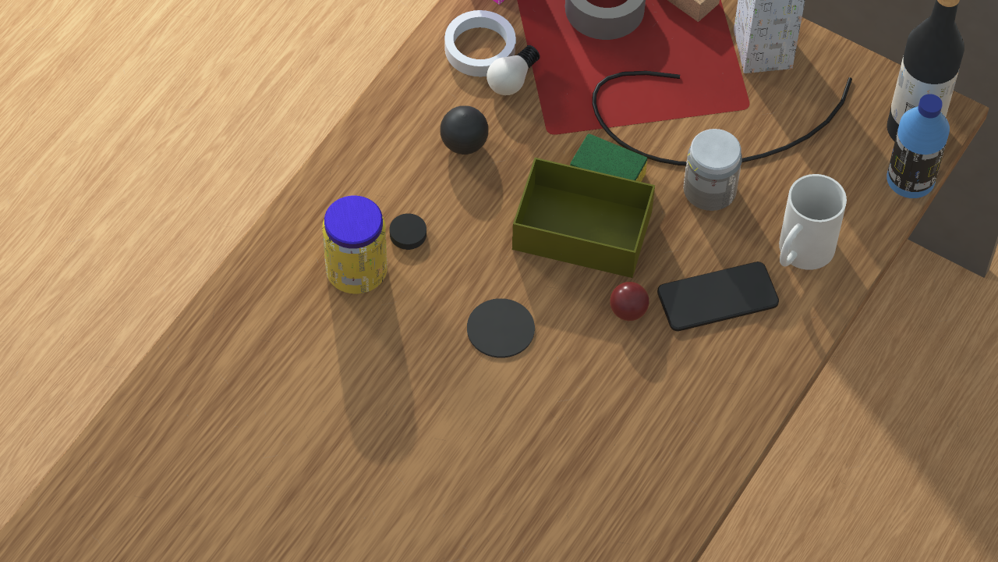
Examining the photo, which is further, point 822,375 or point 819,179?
point 822,375

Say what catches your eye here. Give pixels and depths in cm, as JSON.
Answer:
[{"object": "coaster", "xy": [500, 328], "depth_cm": 327.1}, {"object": "ball", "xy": [629, 301], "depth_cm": 324.5}]

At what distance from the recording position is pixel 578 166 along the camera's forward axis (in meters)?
3.371

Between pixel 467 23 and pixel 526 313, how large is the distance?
48.3cm

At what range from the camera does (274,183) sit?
438.6 centimetres

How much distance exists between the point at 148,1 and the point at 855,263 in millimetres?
1763

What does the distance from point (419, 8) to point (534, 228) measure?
1.398 meters

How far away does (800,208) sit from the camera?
3333mm

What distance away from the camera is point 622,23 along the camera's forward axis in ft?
11.521

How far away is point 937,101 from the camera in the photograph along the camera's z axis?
327.1 cm

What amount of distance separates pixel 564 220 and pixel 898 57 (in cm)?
87.5

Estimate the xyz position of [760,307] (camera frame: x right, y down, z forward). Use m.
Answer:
(0.345, 0.034, 3.289)

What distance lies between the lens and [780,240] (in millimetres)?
3343

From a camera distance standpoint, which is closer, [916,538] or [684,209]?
[684,209]

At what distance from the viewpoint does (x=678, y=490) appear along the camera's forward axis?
3150 mm

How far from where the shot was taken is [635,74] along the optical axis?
11.478 feet

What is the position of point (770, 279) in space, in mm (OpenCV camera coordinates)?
(362, -2, 3314)
